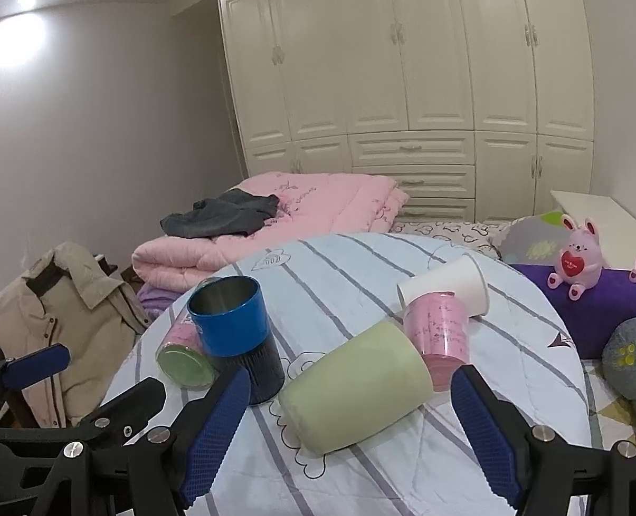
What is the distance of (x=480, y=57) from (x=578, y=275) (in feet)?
5.25

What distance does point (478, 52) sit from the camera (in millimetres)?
1453

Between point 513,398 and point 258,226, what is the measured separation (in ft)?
3.44

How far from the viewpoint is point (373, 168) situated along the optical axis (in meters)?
2.08

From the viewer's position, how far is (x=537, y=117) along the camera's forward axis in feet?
4.89

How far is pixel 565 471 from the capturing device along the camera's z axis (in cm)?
4.6

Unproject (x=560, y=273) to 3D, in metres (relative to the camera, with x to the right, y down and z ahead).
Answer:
(0.511, 0.023, 0.552)

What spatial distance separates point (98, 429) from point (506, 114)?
2.12 meters

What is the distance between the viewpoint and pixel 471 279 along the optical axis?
30.7 cm

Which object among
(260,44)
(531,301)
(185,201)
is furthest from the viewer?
(185,201)

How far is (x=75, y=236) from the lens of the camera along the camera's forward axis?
1.93m

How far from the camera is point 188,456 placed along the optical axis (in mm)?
65

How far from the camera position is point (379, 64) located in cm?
172.0

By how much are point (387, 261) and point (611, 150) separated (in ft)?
5.76

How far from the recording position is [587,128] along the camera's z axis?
1359 millimetres

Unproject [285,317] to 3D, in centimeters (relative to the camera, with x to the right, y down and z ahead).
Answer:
(-4.2, 7.5, 41.2)

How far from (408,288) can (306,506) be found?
23.1cm

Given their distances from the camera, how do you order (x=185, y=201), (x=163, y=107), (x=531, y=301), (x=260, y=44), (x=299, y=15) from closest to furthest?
(x=531, y=301)
(x=299, y=15)
(x=260, y=44)
(x=163, y=107)
(x=185, y=201)

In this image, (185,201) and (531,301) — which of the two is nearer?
(531,301)

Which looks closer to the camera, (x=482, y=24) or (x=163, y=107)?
(x=482, y=24)

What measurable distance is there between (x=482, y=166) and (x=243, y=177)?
3.05 meters

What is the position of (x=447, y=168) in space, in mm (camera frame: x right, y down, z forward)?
(798, -579, 1884)

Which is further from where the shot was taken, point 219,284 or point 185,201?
point 185,201
